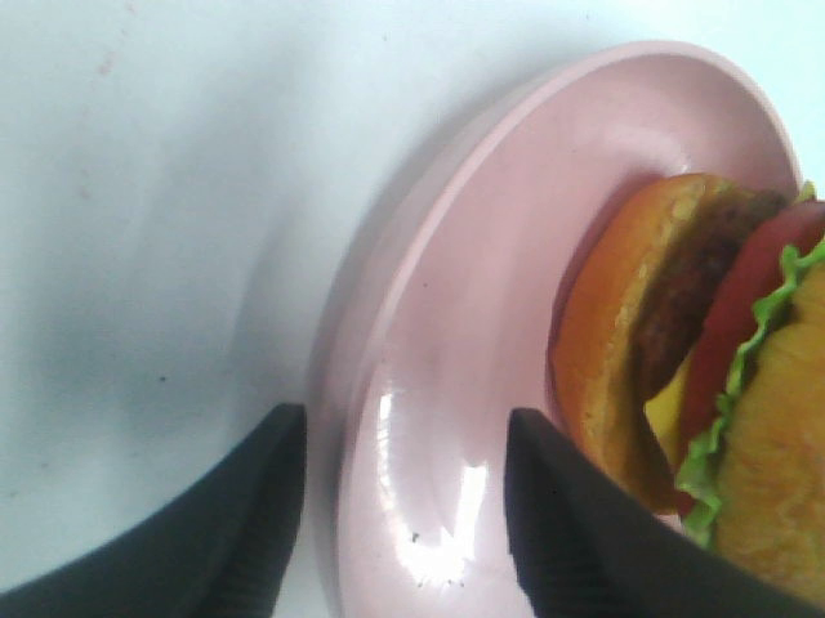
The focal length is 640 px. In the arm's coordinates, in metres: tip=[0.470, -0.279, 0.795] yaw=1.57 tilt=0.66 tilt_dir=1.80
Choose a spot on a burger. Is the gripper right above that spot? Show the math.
Burger: pixel (703, 374)
Going straight down, the gripper lands at: (309, 389)
Error right in the picture ≈ 0.077 m
Error up in the picture ≈ 0.003 m
Picture right, in the arm's axes = (cos(yaw), sin(yaw)) = (cos(1.57), sin(1.57)) = (0.001, 1.000)
Picture up, in the arm's axes = (-sin(yaw), cos(yaw)) = (-1.000, 0.001)
Move = error right × picture right + error up × picture up = 0.077 × (0.001, 1.000) + 0.003 × (-1.000, 0.001) = (-0.003, 0.077) m
Goal = tip + move = (0.470, -0.279) + (-0.003, 0.077) = (0.467, -0.202) m
Length of the move = √((-0.003)² + 0.077²) = 0.077 m
Lined up (within 0.02 m)? 0.077 ≥ 0.02, so no
